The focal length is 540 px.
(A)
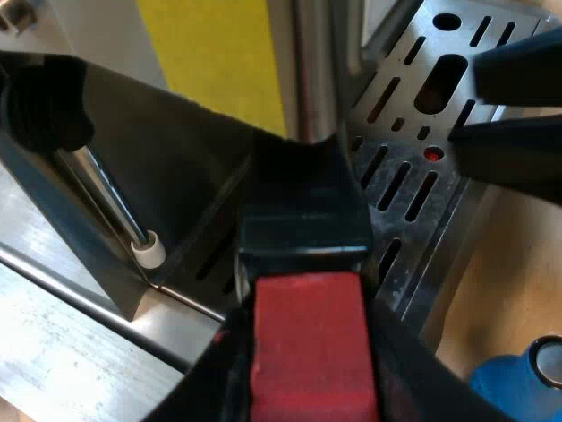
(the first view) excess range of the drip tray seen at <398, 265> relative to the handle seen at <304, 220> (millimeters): 165
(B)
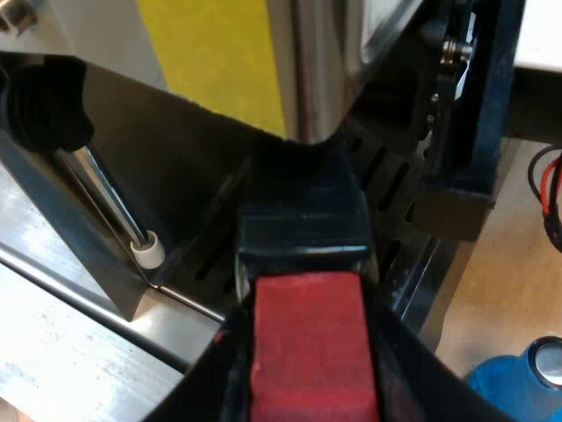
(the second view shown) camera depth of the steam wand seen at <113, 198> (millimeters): 208
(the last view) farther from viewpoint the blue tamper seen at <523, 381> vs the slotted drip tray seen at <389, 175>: slotted drip tray
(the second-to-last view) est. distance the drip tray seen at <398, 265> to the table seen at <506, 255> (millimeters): 99
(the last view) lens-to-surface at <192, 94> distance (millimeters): 98
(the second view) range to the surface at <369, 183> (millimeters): 297
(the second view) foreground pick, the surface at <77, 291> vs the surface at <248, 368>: surface at <248, 368>
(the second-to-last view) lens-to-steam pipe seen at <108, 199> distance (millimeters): 208
